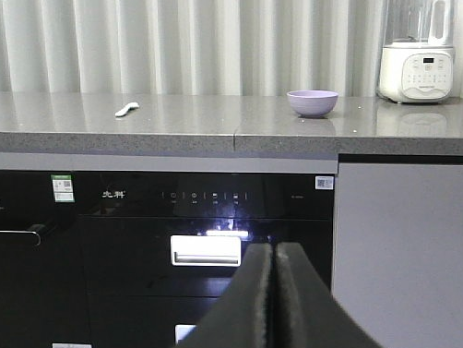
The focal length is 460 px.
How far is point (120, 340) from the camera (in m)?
1.164
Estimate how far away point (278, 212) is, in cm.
104.9
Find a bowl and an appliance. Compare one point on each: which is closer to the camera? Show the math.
Bowl: pixel (309, 102), depth ≈ 114.0 cm
Appliance: pixel (418, 48), depth ≈ 134.6 cm
Depths: 114.0 < 134.6
Closer to the camera: bowl
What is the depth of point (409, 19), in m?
1.430
